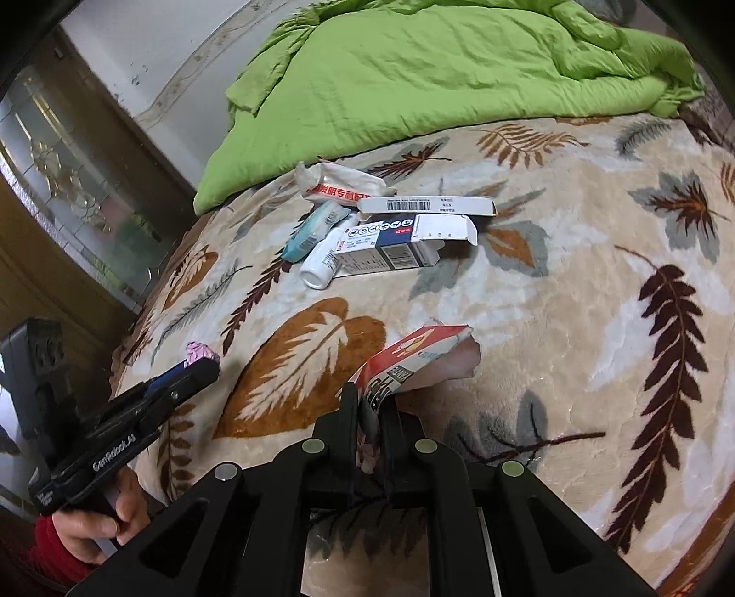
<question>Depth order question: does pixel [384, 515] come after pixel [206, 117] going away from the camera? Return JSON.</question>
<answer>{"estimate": false}</answer>
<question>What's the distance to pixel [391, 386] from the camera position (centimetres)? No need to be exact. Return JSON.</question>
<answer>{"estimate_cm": 11}</answer>
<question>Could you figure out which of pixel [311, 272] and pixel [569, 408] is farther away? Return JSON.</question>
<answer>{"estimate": "pixel [311, 272]"}</answer>
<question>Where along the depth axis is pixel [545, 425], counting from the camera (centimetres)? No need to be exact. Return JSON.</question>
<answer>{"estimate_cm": 11}</answer>
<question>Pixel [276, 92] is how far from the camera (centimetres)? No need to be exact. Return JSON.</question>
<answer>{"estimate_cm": 45}</answer>
